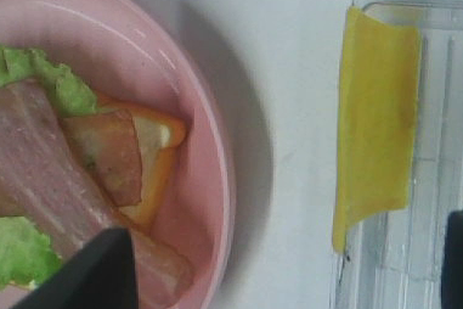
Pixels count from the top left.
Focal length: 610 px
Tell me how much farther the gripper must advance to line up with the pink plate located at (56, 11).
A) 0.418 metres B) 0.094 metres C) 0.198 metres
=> C
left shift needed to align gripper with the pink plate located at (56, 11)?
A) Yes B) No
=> A
